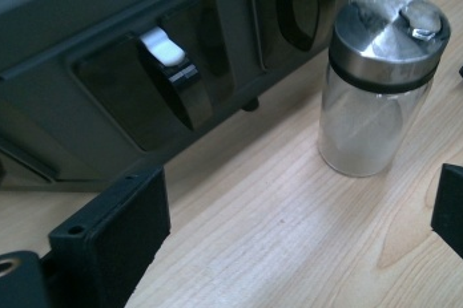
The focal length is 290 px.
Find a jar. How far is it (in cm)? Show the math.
Location: (375, 100)
Edge pixels: (327, 65), (422, 101)
Size in pixels = sqrt((422 - 327)^2 + (101 - 65)^2) = 102 px
Actual size: about 5.6 cm
Distance = focal length * actual size / size in pixels = 290 * 5.6 / 102 = 15.9 cm
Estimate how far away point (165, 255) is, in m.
0.20
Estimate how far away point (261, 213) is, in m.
0.21
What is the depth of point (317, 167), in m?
0.23
